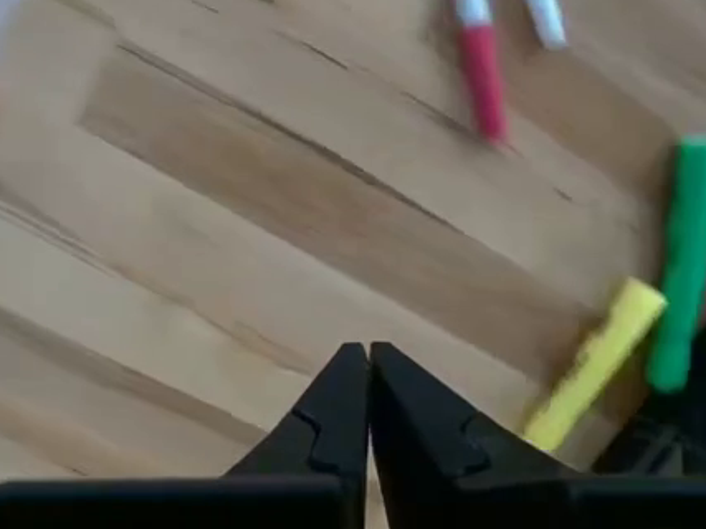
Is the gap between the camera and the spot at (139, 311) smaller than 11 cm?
No
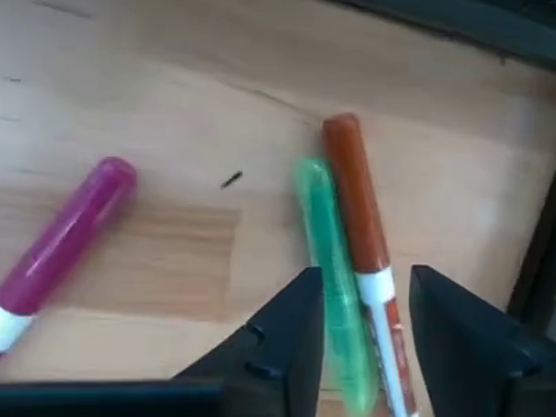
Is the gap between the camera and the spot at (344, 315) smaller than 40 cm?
Yes
